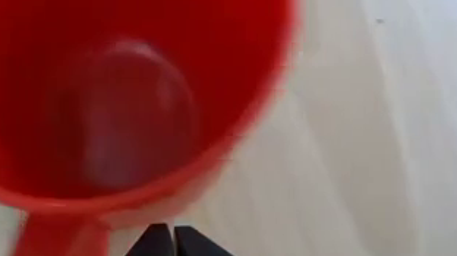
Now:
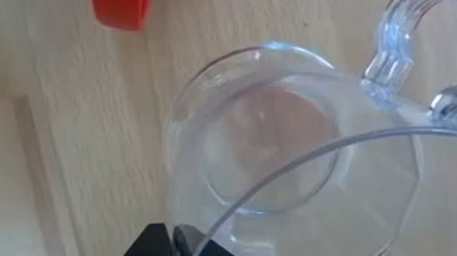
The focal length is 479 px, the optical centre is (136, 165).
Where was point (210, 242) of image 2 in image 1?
on the gripper
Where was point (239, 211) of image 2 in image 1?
out of view
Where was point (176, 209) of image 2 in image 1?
out of view
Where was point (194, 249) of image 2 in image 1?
on the gripper
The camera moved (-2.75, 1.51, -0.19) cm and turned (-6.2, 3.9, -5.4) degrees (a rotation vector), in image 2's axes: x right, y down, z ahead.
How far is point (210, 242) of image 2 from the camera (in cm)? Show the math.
In image 1: it moves with the camera, so can't triangulate
Depth ≈ 9.5 cm
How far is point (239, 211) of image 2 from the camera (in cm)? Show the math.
In image 1: out of view, so can't triangulate
Depth ≈ 16.4 cm
